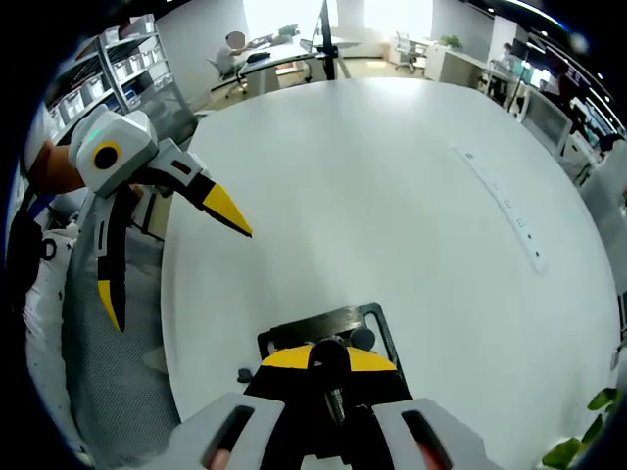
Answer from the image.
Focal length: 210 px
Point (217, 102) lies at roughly 88.2 inches from the camera.
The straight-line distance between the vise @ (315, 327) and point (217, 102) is 136.5 inches.
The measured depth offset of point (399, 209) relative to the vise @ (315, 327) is 3.9 inches.
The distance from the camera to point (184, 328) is 8.5 inches.
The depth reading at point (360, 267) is 9.3 inches.
